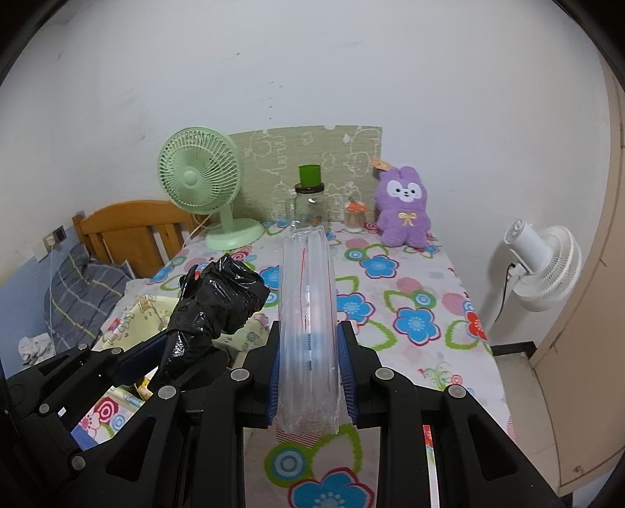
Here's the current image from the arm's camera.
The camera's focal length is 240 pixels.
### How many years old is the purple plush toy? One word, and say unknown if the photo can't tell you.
Unknown

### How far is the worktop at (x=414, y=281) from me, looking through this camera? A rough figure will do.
Roughly 18in.

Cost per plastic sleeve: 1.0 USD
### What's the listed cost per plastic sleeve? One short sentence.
The listed cost is 1.0 USD per plastic sleeve.

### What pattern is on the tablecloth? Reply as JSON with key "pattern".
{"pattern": "floral"}

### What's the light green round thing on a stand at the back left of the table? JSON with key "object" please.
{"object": "fan"}

